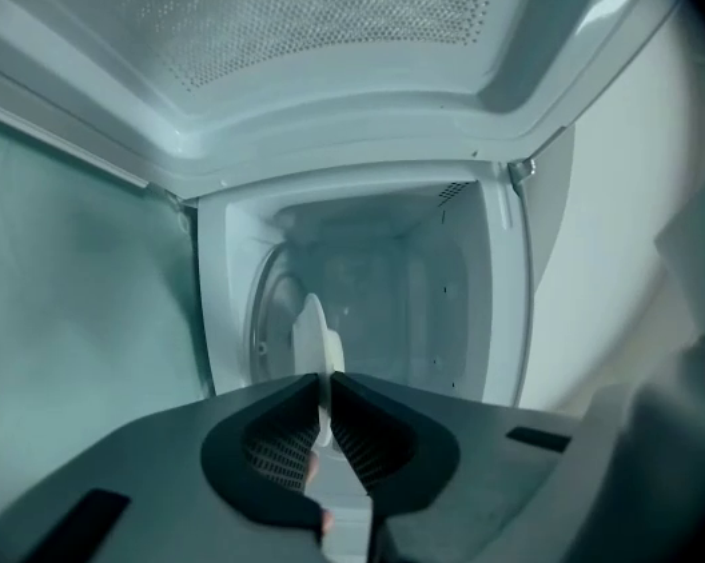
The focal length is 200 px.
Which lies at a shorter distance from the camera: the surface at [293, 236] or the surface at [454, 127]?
The surface at [454, 127] is nearer.
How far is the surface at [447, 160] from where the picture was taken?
That's 0.109 m.
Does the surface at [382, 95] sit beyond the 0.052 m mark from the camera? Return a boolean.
True
